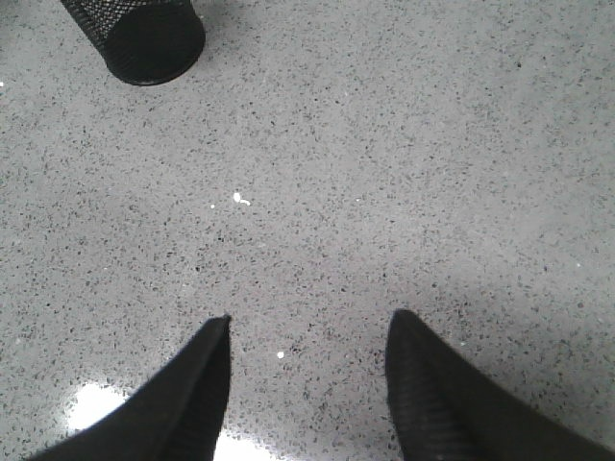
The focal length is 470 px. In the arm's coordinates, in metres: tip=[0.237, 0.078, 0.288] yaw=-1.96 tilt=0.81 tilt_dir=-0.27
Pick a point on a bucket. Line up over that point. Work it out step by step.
Bucket: pixel (145, 37)
Where the gripper would land: (351, 401)
Offset right in the image ≈ -0.124 m
Offset up in the image ≈ 0.239 m
Image right, in the arm's axes = (cos(yaw), sin(yaw)) = (cos(-1.96), sin(-1.96)) = (-0.379, -0.925)
Image up, in the arm's axes = (-sin(yaw), cos(yaw)) = (0.925, -0.379)
Move = offset right × image right + offset up × image up = -0.124 × (-0.379, -0.925) + 0.239 × (0.925, -0.379) = (0.268, 0.024) m
New position = tip + move = (0.237, 0.078) + (0.268, 0.024) = (0.505, 0.102) m
Length of the move = √(0.268² + 0.024²) = 0.269 m
Lined up before moving (within 0.02 m)? 0.269 ≥ 0.02, so no
